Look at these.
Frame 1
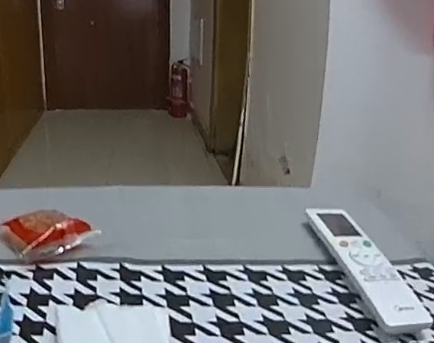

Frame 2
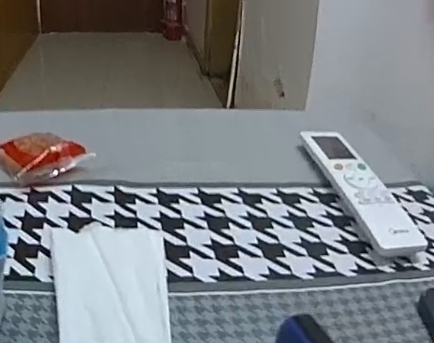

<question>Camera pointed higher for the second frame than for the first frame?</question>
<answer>no</answer>
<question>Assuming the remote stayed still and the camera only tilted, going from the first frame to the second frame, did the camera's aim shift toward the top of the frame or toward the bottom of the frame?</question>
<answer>toward the bottom of the frame</answer>
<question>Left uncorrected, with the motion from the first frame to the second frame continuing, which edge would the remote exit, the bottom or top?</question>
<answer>top</answer>
